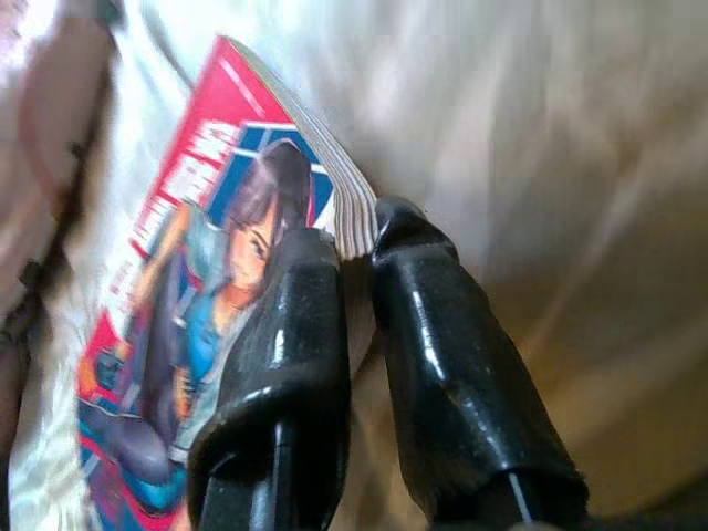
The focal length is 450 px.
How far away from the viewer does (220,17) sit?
23.0cm

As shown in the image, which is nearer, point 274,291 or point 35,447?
point 274,291

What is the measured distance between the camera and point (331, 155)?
0.141 m

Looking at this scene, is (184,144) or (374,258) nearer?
(374,258)

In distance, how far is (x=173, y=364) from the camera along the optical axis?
16.7 cm

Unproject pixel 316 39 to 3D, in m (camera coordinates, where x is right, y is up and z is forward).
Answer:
(-0.012, 0.078, 0.158)

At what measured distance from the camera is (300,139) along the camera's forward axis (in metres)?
0.150

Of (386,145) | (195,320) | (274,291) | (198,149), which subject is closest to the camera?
(274,291)

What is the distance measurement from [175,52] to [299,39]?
15.3 centimetres

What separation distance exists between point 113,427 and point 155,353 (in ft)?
0.170

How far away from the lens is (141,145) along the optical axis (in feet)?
0.923

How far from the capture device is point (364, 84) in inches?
5.71

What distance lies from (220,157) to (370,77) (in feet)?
0.230

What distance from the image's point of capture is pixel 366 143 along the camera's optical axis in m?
0.139

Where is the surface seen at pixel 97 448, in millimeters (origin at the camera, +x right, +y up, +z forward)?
(-119, -90, 208)

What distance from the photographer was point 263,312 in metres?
0.065

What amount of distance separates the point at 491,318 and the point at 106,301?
0.234 metres

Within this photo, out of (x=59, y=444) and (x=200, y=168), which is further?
(x=59, y=444)

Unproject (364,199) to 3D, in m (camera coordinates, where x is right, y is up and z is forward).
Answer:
(0.004, 0.015, 0.118)

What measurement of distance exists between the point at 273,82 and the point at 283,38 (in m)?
0.020

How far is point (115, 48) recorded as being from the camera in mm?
369

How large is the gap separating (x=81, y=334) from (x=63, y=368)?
0.035 meters

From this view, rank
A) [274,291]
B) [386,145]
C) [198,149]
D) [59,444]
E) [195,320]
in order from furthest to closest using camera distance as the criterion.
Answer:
[59,444] > [198,149] > [195,320] > [386,145] > [274,291]
